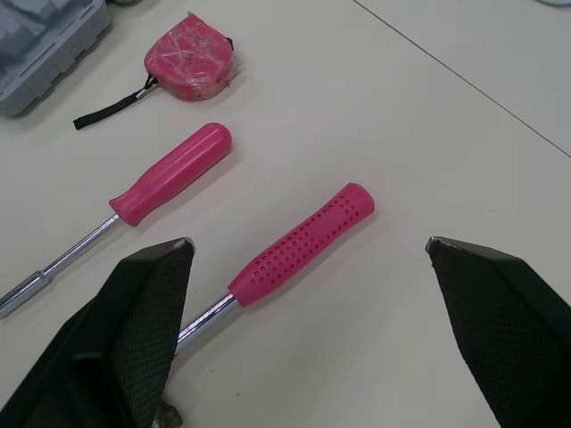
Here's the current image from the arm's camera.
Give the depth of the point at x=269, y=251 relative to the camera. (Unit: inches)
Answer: 8.0
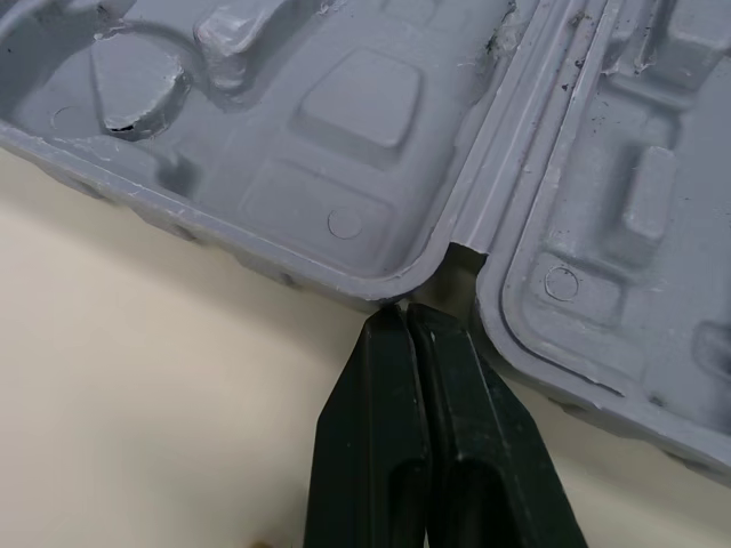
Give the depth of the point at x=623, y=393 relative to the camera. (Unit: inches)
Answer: 3.0
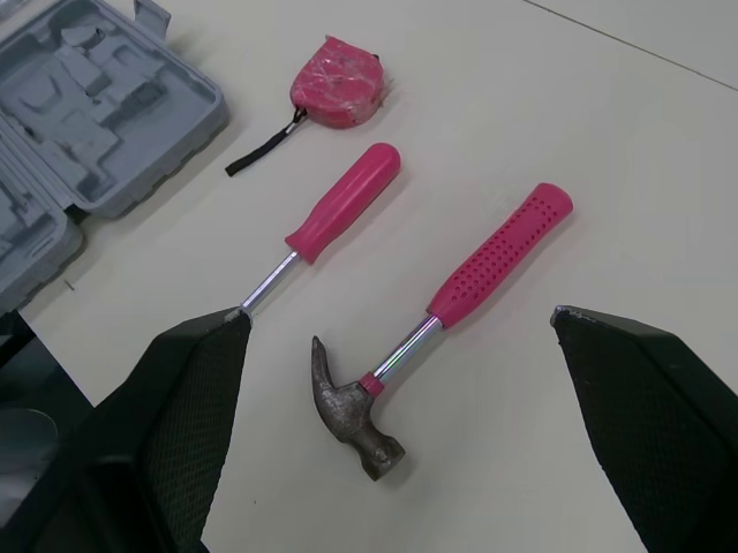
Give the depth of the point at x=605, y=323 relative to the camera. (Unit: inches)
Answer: 3.3
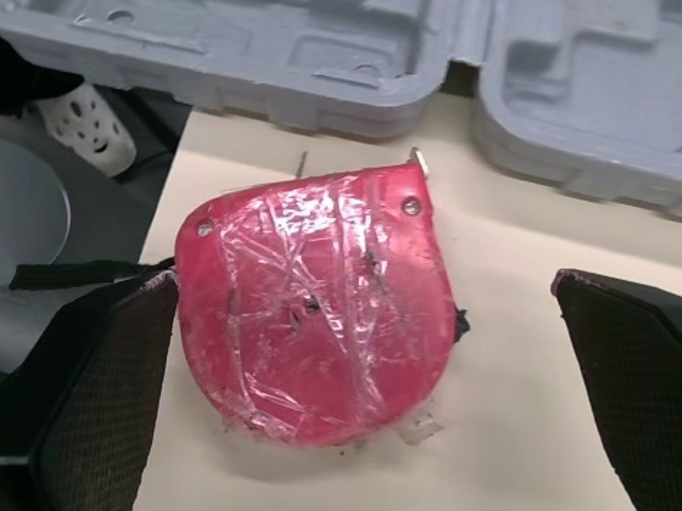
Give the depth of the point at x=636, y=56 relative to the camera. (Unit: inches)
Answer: 6.0
